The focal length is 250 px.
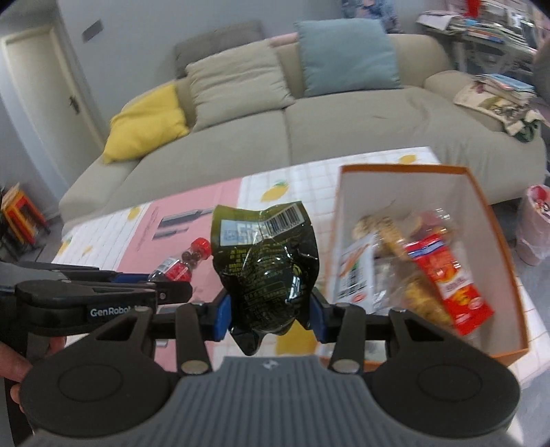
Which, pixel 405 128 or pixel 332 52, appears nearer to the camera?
pixel 405 128

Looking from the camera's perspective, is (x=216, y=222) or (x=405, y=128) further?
(x=405, y=128)

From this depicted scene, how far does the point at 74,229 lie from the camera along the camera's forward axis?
78.5cm

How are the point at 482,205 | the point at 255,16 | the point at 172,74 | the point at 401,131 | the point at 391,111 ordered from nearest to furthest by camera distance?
the point at 482,205 < the point at 401,131 < the point at 391,111 < the point at 255,16 < the point at 172,74

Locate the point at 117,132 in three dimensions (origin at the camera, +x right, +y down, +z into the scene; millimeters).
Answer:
(-765, -490, 1048)

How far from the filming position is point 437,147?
613 millimetres

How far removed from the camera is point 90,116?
230.4 centimetres

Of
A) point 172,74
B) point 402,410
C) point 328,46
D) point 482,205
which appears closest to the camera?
point 402,410

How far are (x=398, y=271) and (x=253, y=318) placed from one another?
0.254 m

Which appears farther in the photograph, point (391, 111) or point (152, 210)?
point (391, 111)

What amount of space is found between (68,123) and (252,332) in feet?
10.532

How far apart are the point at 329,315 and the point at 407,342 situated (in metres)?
0.037

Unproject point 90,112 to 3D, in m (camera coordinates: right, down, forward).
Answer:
(-2.160, -1.421, 2.270)

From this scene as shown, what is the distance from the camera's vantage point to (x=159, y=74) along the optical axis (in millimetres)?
1248

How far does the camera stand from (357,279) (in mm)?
319

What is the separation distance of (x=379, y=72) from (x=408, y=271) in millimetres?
1013

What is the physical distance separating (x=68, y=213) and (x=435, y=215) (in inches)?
50.21

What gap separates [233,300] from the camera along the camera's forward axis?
0.125m

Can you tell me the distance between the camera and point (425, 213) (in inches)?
13.73

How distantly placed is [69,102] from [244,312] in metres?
3.353

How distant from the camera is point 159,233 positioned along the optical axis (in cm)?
58.7

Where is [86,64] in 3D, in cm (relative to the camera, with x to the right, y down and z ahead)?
(-126.9, -115.1, 113.5)

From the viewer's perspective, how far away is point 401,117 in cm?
69.9
